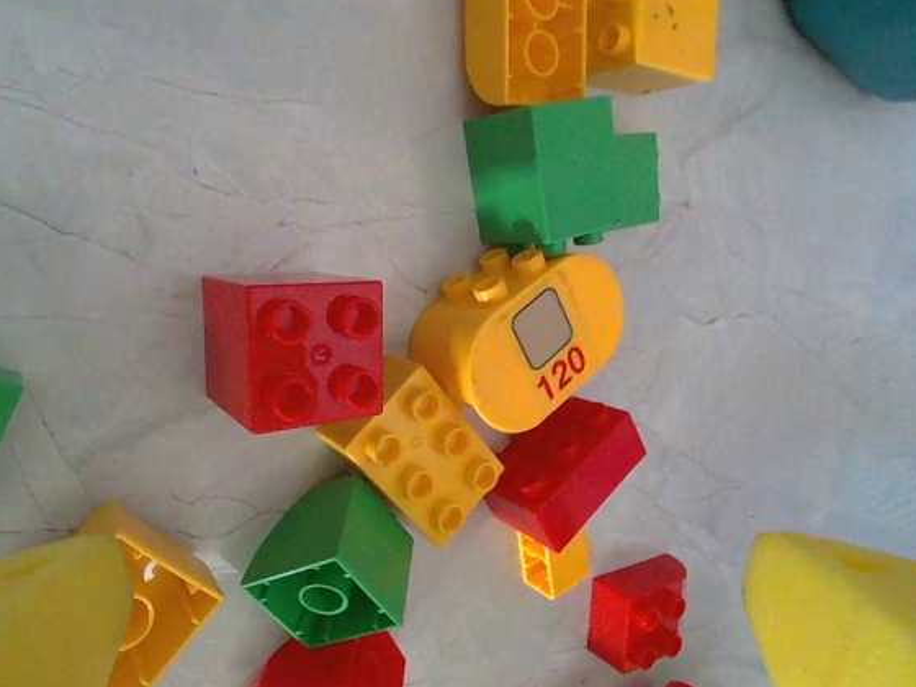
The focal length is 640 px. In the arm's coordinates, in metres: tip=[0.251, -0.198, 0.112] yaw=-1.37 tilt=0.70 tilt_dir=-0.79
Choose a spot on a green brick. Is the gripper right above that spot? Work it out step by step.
Green brick: at (327, 560)
Going straight down, the gripper lands at: (228, 431)
Error right in the picture ≈ 0.014 m
Error up in the picture ≈ -0.027 m
Picture right, in the arm's axes = (cos(yaw), sin(yaw)) = (cos(-1.37), sin(-1.37)) = (0.199, -0.980)
Picture up, in the arm's axes = (-sin(yaw), cos(yaw)) = (0.980, 0.199)
Move = error right × picture right + error up × picture up = 0.014 × (0.199, -0.980) + (-0.027) × (0.980, 0.199) = (-0.024, -0.019) m
Goal = tip + move = (0.251, -0.198) + (-0.024, -0.019) = (0.227, -0.217) m
Distance to move = √((-0.024)² + (-0.019)²) = 0.031 m
Lined up (within 0.02 m)? 0.031 ≥ 0.02, so no
